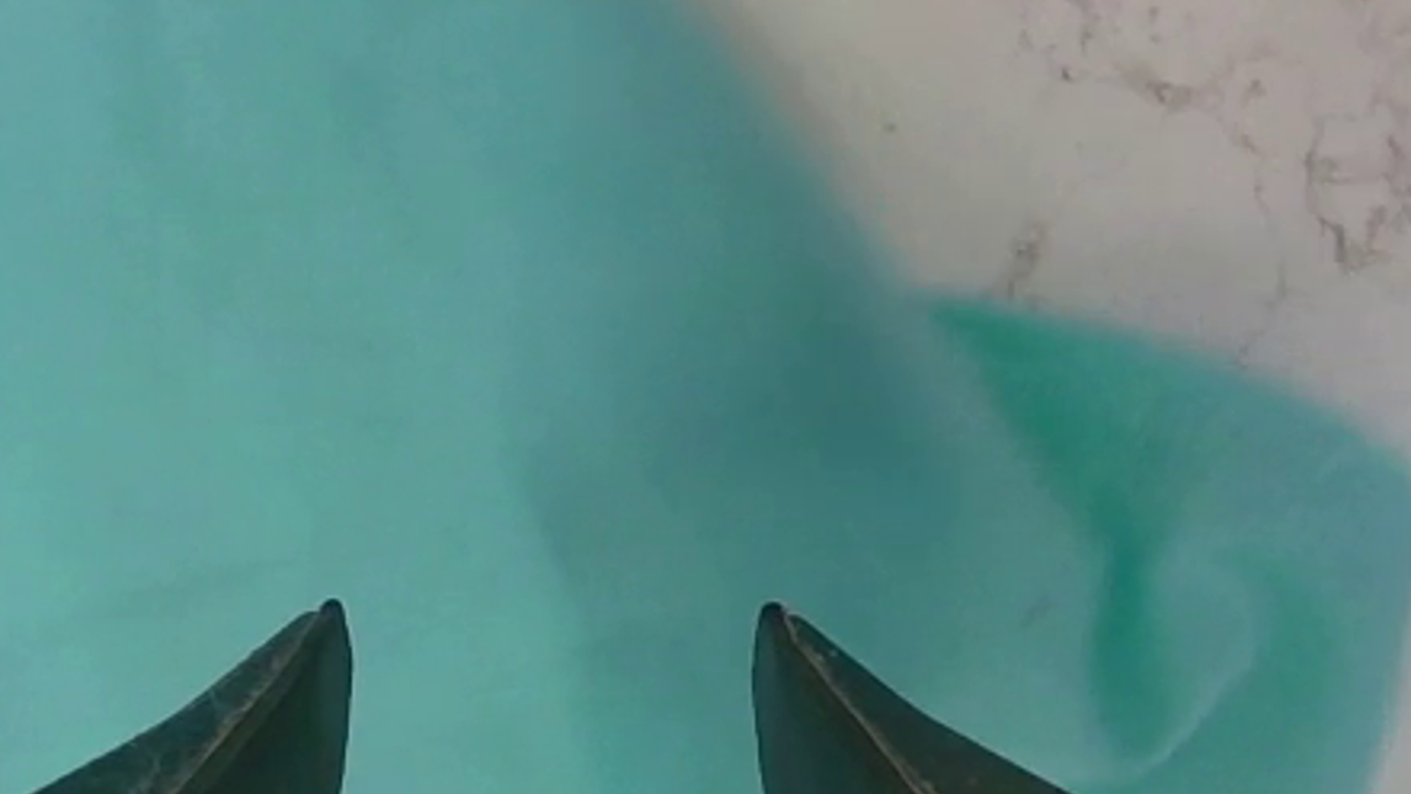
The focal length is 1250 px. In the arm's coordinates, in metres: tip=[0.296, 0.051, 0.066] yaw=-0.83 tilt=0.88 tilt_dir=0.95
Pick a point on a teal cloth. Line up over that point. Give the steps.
Teal cloth: pixel (155, 196)
Where the gripper would land: (631, 595)
Offset right in the image ≈ -0.084 m
Offset up in the image ≈ 0.068 m
Image right, in the arm's axes = (cos(yaw), sin(yaw)) = (cos(-0.83), sin(-0.83)) = (0.675, -0.738)
Image up, in the arm's axes = (-sin(yaw), cos(yaw)) = (0.738, 0.675)
Move = offset right × image right + offset up × image up = -0.084 × (0.675, -0.738) + 0.068 × (0.738, 0.675) = (-0.007, 0.108) m
New position = tip + move = (0.296, 0.051) + (-0.007, 0.108) = (0.289, 0.159) m
Distance to move = √((-0.007)² + 0.108²) = 0.108 m
Lined up before the move (within 0.02 m)? 0.108 ≥ 0.02, so no
